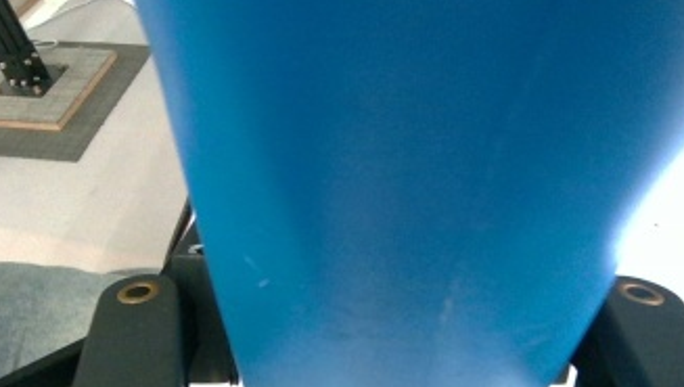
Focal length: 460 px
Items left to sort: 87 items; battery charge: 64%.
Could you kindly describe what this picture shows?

A large, smooth blue object fills the middle of the view between two dark gripper parts, with a pale floor and a dark mat visible at the upper left.

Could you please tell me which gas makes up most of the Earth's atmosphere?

Nitrogen

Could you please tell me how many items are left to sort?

87 items

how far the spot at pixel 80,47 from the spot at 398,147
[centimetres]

184.3

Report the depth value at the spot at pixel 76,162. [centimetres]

118.4

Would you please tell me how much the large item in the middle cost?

I can't tell its price from the photo.

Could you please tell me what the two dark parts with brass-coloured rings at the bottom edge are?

They look like the fingers or jaws of the gripper that the camera is mounted on.

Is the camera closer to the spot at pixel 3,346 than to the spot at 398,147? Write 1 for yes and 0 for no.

0

